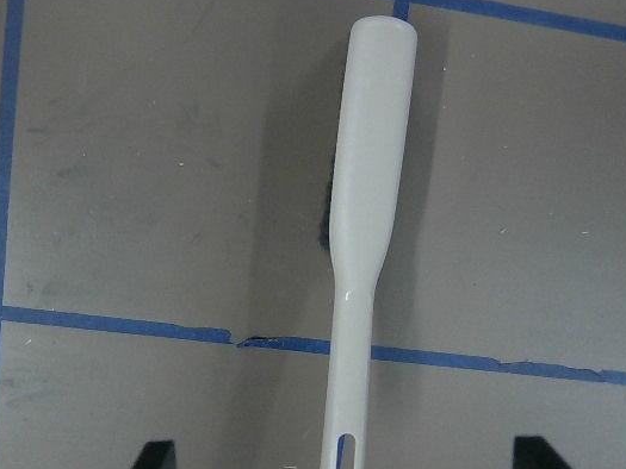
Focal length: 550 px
farther object (the spot at (342, 161) | the spot at (259, 271)): The spot at (259, 271).
the spot at (459, 251) distance from viewpoint: 38.1 centimeters.
the spot at (477, 381) distance from viewpoint: 39.3 centimeters.
distance from the spot at (342, 161) to the spot at (586, 399): 26.0 centimeters.
the spot at (314, 271) depth: 37.2 centimeters.
Euclidean distance the spot at (422, 45) to the spot at (459, 251): 13.9 centimeters.
the spot at (422, 45) camera depth: 36.3 centimeters.
the spot at (586, 399) camera distance: 40.4 centimeters.
